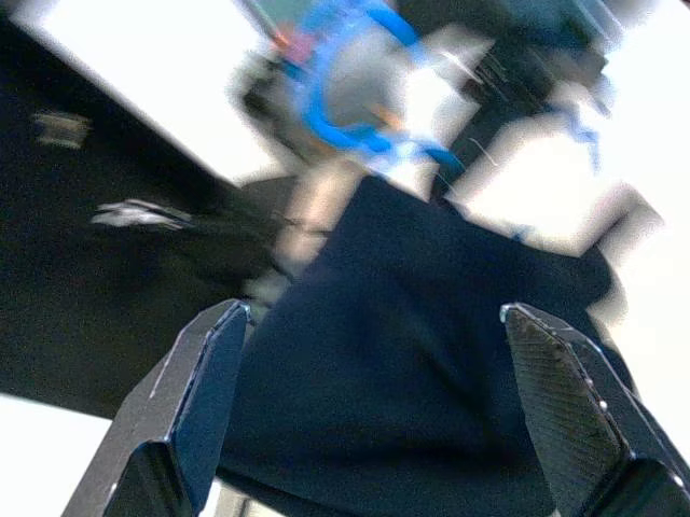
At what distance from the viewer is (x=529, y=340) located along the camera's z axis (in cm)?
9.8

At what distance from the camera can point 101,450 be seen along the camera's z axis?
0.212ft

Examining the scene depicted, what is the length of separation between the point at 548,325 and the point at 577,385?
0.060ft

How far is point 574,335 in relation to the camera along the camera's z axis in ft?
0.28

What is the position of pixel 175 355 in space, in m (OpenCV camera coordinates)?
(-0.031, 0.018, 0.080)

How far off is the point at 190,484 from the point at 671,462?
0.244 feet

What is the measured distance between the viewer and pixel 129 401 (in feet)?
0.24

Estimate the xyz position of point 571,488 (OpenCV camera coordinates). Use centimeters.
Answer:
(4.2, 4.2, 7.8)

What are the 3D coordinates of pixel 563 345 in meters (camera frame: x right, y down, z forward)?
(0.043, 0.017, 0.084)

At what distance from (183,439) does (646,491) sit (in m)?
0.07

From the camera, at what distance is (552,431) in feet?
0.28

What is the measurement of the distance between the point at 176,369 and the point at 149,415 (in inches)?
0.40

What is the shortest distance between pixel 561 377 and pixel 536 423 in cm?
2.0

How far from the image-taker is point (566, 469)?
8.0 cm

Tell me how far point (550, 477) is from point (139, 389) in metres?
0.08

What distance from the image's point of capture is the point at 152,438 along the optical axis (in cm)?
6.4

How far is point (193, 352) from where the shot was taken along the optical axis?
81mm

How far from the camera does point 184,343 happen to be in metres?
0.08
